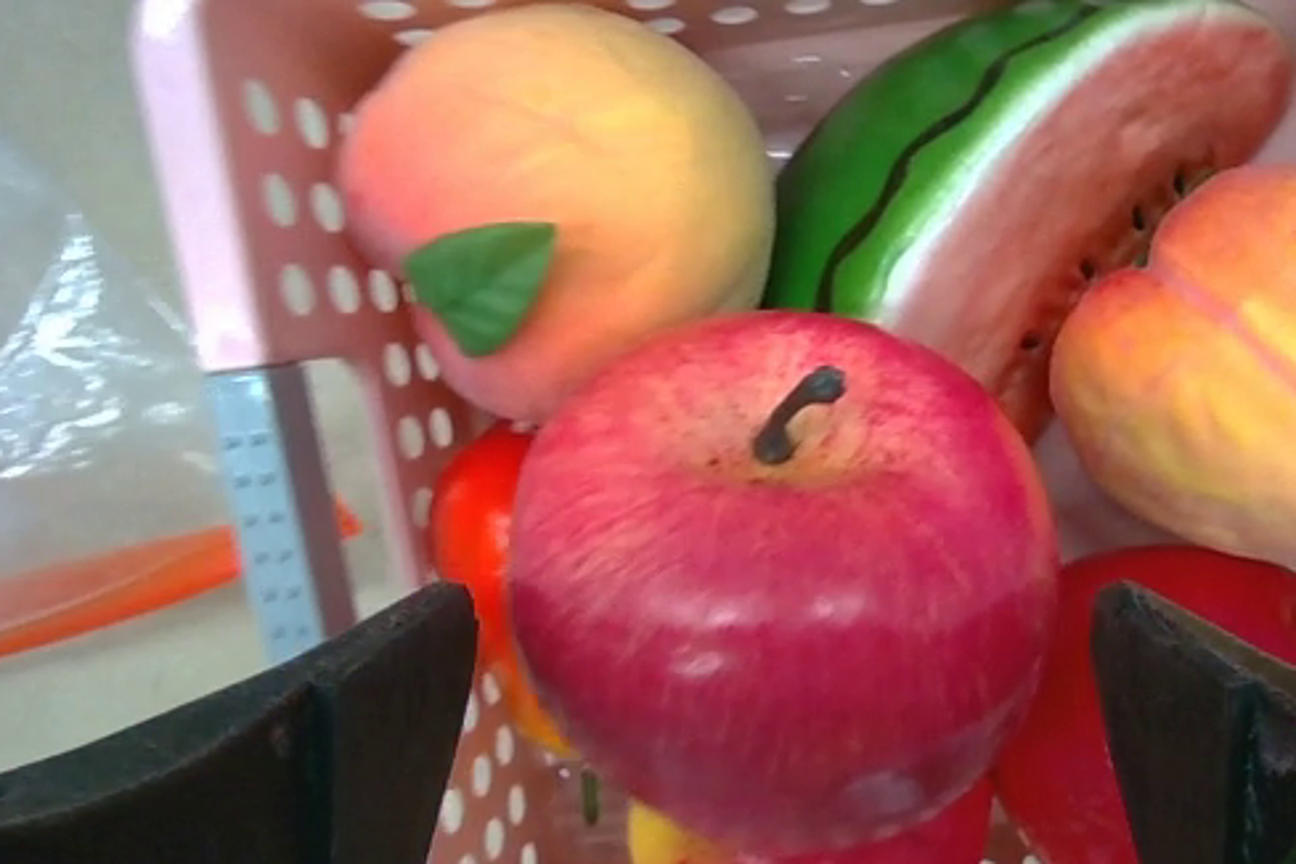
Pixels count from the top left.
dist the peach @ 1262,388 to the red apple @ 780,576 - 9.6 centimetres
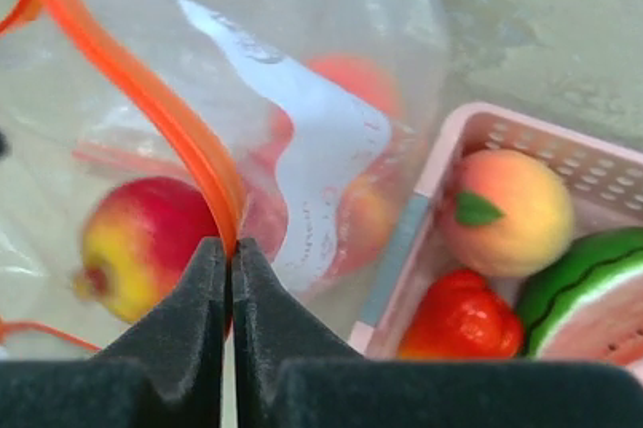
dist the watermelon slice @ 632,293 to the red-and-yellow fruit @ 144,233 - 26.6 centimetres
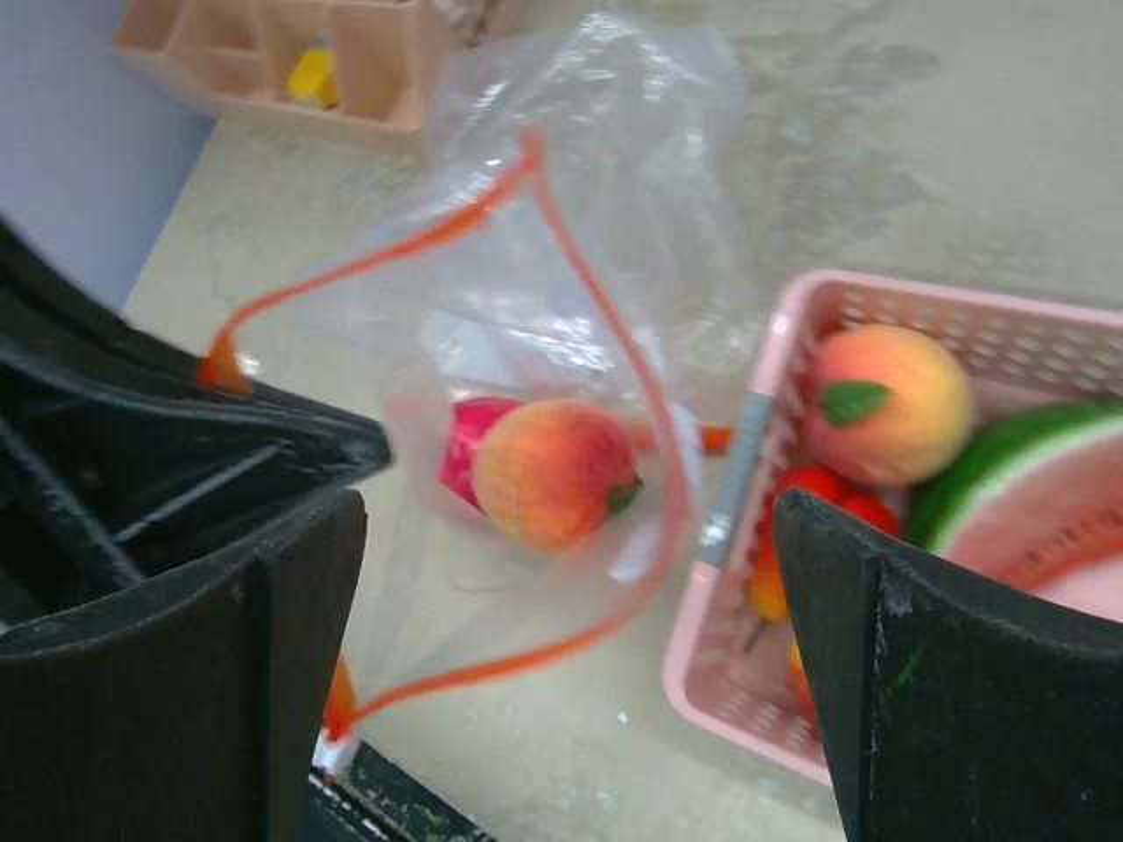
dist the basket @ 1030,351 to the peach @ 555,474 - 21.5 centimetres
